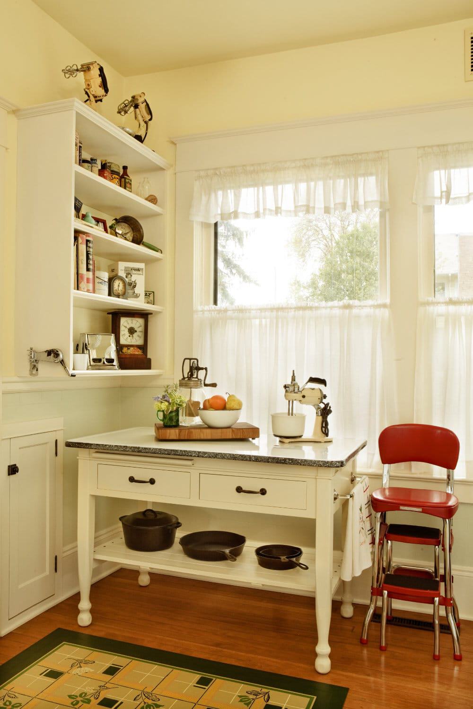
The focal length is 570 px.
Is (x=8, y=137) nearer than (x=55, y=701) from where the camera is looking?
No

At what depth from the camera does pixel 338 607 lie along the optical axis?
307cm

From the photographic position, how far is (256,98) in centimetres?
343

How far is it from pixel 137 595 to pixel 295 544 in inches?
36.2

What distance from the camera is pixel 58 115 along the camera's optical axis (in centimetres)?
271

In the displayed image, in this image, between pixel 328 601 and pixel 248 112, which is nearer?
pixel 328 601

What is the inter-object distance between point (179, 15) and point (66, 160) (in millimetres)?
1082

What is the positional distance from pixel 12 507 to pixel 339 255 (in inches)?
86.0

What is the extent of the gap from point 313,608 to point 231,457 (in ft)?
3.78

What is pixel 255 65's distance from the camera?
343 cm

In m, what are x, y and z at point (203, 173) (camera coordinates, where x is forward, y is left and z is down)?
(3.52, 0.20, -1.12)

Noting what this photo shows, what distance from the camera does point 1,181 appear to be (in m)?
2.72

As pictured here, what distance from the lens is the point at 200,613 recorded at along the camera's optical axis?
9.70ft

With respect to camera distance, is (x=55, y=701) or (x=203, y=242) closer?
(x=55, y=701)

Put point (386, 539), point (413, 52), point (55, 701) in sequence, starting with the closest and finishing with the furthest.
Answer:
point (55, 701) → point (386, 539) → point (413, 52)

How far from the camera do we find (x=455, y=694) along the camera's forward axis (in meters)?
2.23

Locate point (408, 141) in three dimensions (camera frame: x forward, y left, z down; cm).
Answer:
(310, -93, -115)

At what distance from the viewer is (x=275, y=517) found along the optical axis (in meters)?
3.28

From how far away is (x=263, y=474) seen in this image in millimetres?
2473

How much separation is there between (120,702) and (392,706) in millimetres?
1019

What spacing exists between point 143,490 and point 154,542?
308 millimetres

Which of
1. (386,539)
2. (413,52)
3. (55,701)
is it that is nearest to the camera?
(55,701)

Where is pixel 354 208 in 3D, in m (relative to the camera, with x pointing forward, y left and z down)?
(3.16, -0.65, -0.80)
